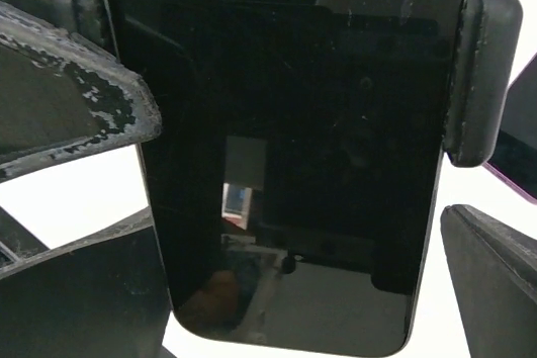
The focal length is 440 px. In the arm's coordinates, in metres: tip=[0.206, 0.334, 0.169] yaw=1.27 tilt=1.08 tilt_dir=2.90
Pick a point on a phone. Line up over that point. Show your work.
Phone: pixel (291, 118)
Where the gripper would land: (315, 210)
Gap right in the picture ≈ 0.003 m
Gap up in the picture ≈ 0.013 m
Picture right, in the arm's axes = (cos(yaw), sin(yaw)) = (cos(1.27), sin(1.27)) = (0.296, 0.955)
Picture up, in the arm's axes = (-sin(yaw), cos(yaw)) = (-0.955, 0.296)
Move = gap right × picture right + gap up × picture up = 0.003 × (0.296, 0.955) + 0.013 × (-0.955, 0.296) = (-0.012, 0.007) m
Target = tip + move = (0.206, 0.334) + (-0.012, 0.007) = (0.194, 0.341) m
Length of the move = √((-0.012)² + 0.007²) = 0.014 m
Already lined up (within 0.02 m)? 0.014 < 0.02, so yes
